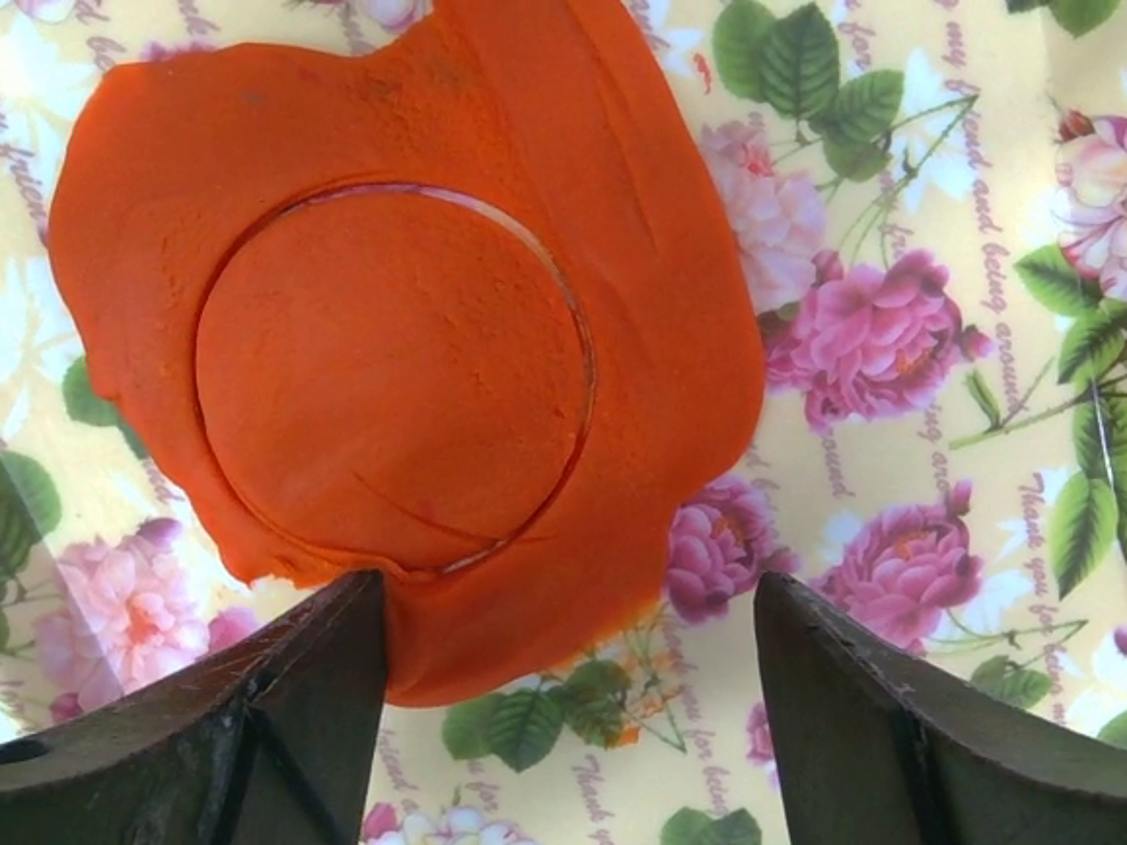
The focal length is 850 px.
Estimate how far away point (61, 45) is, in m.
0.12
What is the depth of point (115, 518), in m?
0.14
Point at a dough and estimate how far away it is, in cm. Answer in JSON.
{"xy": [411, 331], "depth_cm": 13.7}
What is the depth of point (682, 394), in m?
0.14
